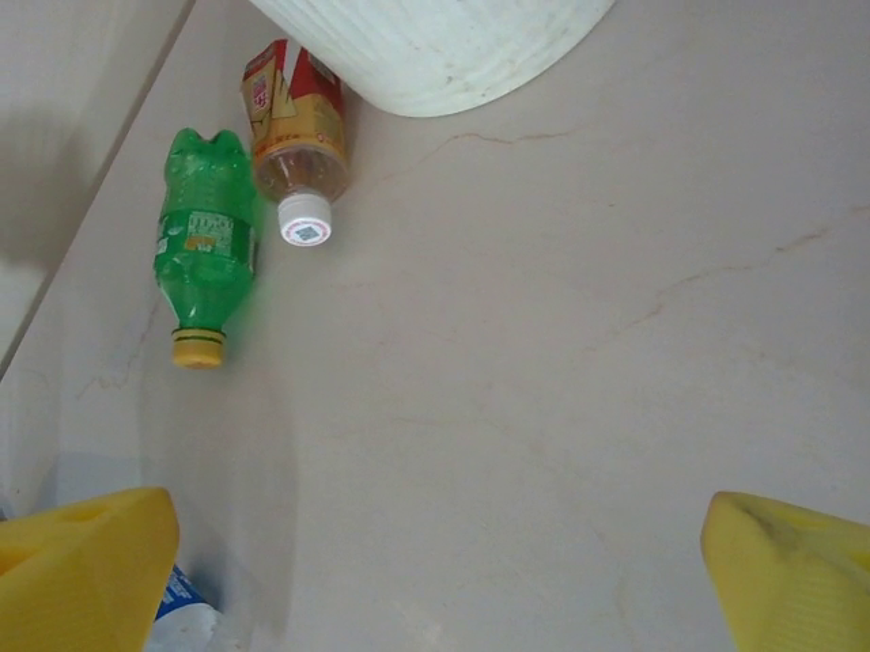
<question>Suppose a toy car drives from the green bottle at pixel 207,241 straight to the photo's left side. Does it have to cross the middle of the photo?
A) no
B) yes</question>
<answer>A) no</answer>
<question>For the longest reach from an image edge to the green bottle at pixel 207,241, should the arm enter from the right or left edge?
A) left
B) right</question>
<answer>B) right</answer>
